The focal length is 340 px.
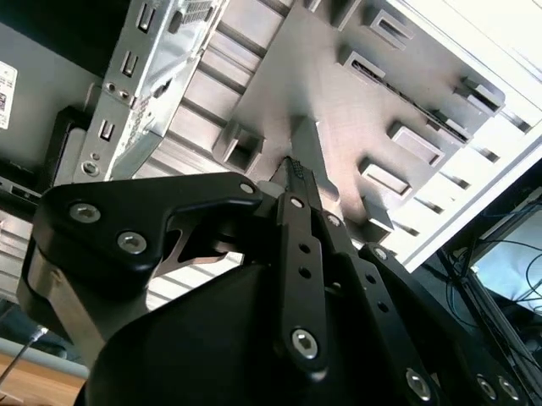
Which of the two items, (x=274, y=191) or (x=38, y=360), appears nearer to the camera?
(x=274, y=191)

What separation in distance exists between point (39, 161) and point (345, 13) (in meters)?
0.233

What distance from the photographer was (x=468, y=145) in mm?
351

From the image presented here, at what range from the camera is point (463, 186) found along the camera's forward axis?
378 mm

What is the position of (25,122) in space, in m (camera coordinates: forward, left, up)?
(0.183, 0.135, 0.043)

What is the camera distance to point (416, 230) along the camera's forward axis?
410mm

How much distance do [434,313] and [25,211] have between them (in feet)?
0.730

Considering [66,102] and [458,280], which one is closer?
[66,102]

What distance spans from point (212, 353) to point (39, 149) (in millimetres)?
187

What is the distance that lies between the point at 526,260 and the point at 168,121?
1.552 meters

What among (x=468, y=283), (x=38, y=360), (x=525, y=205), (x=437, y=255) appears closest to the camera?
(x=38, y=360)

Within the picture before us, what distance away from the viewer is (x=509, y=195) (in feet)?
3.789

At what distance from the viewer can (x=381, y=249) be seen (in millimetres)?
124

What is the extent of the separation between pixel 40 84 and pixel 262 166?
0.223m

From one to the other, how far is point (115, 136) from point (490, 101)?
0.308 meters

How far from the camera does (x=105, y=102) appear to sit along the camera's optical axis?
16.3 centimetres

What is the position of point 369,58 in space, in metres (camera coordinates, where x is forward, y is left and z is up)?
(0.301, -0.090, 0.128)

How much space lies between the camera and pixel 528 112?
12.93 inches

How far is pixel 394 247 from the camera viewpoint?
42.5 cm

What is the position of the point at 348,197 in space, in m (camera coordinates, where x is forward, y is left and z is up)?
(0.380, -0.089, 0.003)

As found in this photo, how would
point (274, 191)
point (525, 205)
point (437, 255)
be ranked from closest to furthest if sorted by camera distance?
1. point (274, 191)
2. point (525, 205)
3. point (437, 255)

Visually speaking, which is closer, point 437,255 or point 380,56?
point 380,56

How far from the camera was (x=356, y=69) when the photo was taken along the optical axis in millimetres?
285
